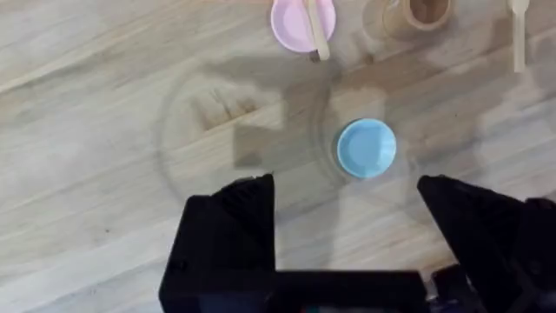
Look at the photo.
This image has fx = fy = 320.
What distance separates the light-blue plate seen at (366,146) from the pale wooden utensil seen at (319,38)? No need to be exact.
15 centimeters.
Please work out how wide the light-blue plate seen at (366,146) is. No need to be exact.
8 centimeters.
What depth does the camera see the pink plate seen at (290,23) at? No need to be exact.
39 centimeters.
